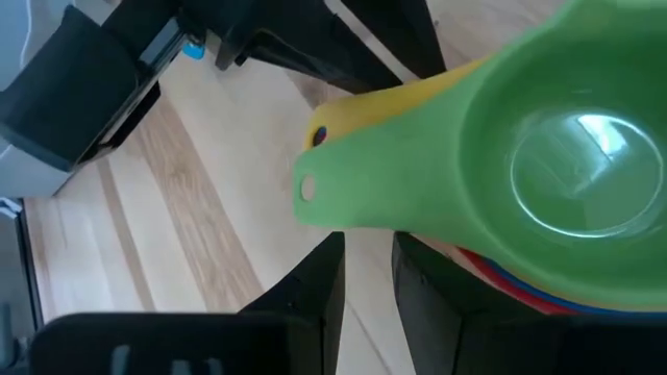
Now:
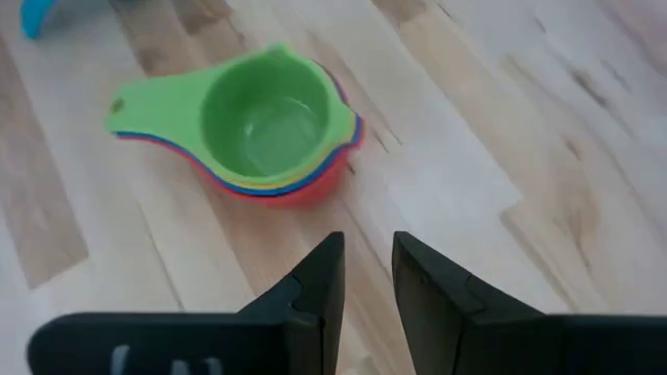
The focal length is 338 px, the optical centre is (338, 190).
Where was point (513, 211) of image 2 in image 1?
out of view
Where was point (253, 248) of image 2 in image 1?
hidden
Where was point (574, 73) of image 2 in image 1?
out of view
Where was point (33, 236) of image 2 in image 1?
hidden
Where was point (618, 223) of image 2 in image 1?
out of view
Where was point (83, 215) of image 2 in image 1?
hidden
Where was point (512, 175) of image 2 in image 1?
out of view
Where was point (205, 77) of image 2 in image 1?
[447, 99]
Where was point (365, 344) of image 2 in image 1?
out of view
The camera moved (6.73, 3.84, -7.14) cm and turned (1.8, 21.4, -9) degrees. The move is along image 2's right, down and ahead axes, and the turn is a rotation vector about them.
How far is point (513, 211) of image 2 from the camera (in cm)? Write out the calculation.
In image 1: out of view, so can't triangulate
Depth by eye ≈ 20.9 cm
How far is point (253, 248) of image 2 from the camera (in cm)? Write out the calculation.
In image 1: hidden, so can't triangulate
Depth by eye ≈ 21.8 cm
